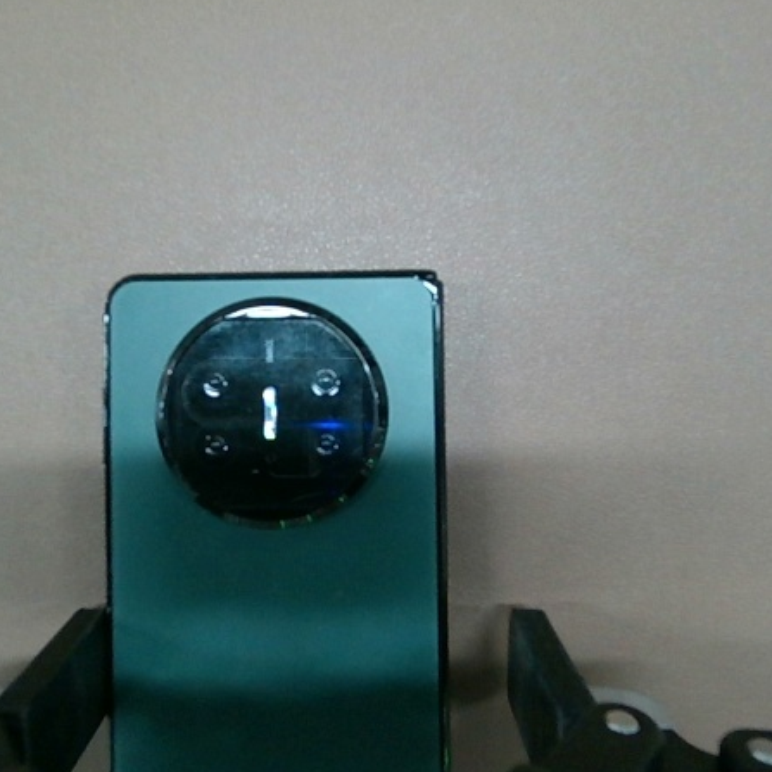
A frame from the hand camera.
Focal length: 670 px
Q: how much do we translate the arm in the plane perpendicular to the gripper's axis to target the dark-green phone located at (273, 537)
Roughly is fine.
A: Left 1 cm; up 3 cm
